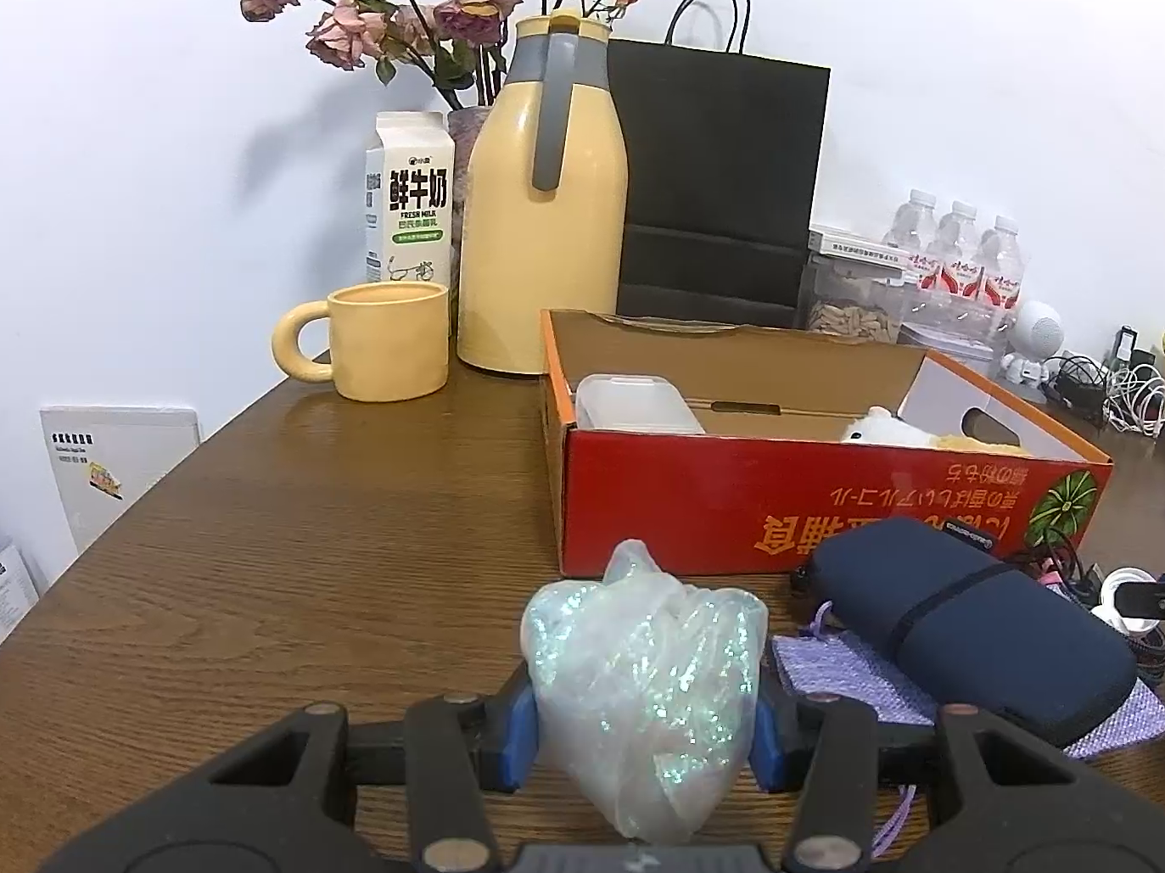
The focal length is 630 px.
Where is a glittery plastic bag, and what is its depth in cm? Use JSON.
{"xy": [645, 665], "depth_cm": 11.9}
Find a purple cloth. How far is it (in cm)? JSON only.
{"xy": [833, 661], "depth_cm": 22.4}
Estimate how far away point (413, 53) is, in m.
0.453
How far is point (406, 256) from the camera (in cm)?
53.4
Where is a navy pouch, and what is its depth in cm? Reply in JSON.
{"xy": [966, 623], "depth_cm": 19.4}
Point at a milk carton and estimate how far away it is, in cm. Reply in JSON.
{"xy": [409, 159], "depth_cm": 48.9}
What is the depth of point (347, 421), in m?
0.403
